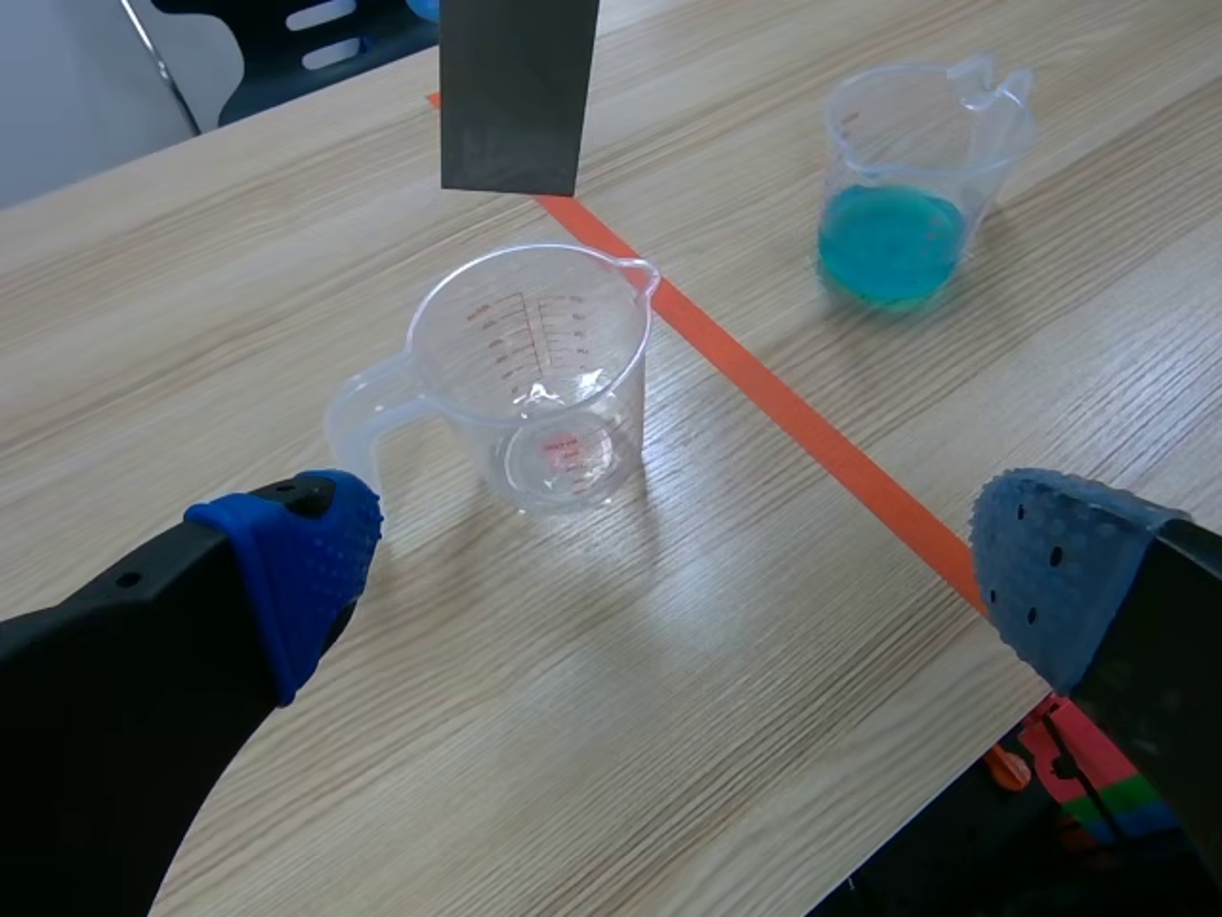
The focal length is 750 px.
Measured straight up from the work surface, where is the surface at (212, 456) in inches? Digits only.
0.0
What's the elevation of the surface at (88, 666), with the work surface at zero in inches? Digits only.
8.9
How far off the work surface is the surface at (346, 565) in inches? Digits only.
7.8
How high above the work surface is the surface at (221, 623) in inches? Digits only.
8.4
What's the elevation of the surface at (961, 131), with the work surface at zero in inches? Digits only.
2.3
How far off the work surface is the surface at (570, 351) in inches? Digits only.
1.3
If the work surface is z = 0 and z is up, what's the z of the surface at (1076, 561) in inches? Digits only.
8.1
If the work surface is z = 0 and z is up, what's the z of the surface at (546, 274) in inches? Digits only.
3.0
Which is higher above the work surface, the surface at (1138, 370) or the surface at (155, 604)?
surface at (155, 604)
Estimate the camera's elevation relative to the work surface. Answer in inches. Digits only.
11.3
